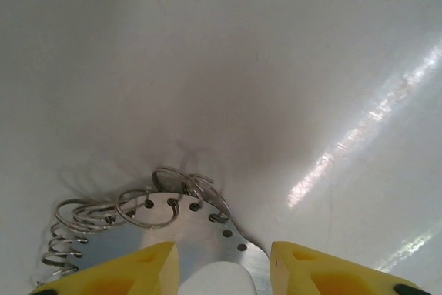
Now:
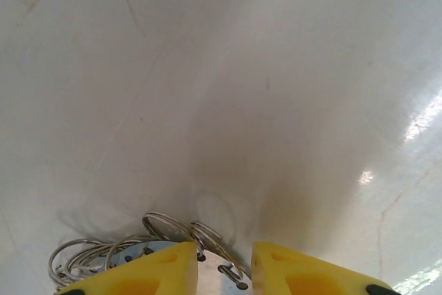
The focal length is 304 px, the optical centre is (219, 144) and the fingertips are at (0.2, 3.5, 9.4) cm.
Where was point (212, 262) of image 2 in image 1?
[204, 212]
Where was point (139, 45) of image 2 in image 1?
[159, 21]
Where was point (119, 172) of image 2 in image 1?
[127, 129]
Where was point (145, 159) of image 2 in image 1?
[153, 118]
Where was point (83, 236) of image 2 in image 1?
[78, 196]
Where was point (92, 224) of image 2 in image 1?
[91, 181]
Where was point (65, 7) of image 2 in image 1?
out of view
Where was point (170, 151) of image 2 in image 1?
[175, 110]
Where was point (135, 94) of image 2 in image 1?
[149, 61]
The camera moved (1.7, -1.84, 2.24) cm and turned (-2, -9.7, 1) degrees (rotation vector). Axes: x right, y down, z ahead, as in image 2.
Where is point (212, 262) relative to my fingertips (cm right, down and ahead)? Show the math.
In image 1: (204, 212)
Lens distortion: small
With the camera's turn undone = (204, 212) rotated by (2, 9.7, -1) degrees = (257, 201)
Parallax in y = 201 - 262 = -61 px
Pixels from centre = 201 - 144 = 57 px
Depth = (focal length · move down - pixels from centre · move ahead) / parallax = (304 · (-1.84) - 57 · 2.24) / (-61) = (-559.36 - 127.68) / (-61) = -687.04 / (-61) = 11.3 cm
Right of the camera = (x - centre x) · depth / focal length = (212 - 219) · 11.3 / 304 = -0.3 cm
Down from the camera = (y - centre y) · depth / focal length = (262 - 144) · 11.3 / 304 = 4.4 cm
Offset = (right, down, depth) - fingertips = (-0.3, 4.4, 11.3) - (0.2, 3.5, 9.4) = (-0.5, 0.9, 1.9) cm
Between the fingers? maybe
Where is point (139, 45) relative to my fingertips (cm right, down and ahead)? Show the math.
In image 1: (159, 21)
Lens distortion: small
With the camera's turn undone = (159, 21) rotated by (2, 9.7, -1) degrees = (209, 12)
Parallax in x = 209 - 139 = 70 px
Pixels from centre = 209 - 219 = -10 px
Depth = (focal length · move right - pixels from centre · move ahead) / parallax = (304 · 1.7 - (-10) · 2.24) / 70 = (516.8 - (-22.4)) / 70 = 539.2 / 70 = 7.7 cm
Right of the camera = (x - centre x) · depth / focal length = (139 - 219) · 7.7 / 304 = -2.0 cm
Down from the camera = (y - centre y) · depth / focal length = (45 - 144) · 7.7 / 304 = -2.5 cm
Offset = (right, down, depth) - fingertips = (-2.0, -2.5, 7.7) - (0.2, 3.5, 9.4) = (-2.2, -6.0, -1.7) cm
Between the fingers? no
